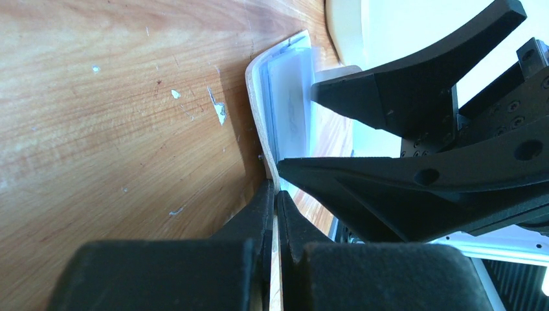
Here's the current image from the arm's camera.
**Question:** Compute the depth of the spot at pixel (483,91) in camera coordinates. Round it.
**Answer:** 0.16 m

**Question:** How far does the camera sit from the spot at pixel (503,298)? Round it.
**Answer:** 3.37 m

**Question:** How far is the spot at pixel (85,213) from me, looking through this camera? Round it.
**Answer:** 0.07 m

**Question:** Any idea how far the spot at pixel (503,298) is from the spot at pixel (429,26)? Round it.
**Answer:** 4.14 m

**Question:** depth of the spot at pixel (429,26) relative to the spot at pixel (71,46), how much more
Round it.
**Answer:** 0.59 m

